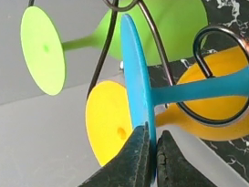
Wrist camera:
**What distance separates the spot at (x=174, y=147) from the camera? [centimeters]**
11.9 centimeters

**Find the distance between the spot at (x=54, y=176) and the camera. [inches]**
23.4 inches

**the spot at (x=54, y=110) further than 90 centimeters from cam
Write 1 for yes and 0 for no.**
0

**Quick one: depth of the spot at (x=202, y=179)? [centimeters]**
9.0 centimeters

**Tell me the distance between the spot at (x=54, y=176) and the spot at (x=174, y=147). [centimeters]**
50.7 centimeters

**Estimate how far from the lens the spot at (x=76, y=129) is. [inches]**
27.1 inches

